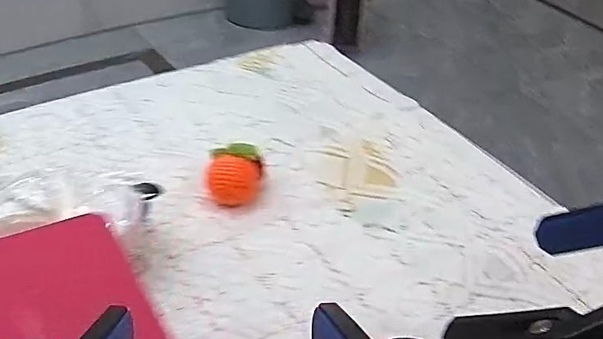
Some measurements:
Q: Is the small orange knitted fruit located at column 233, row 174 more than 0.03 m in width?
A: yes
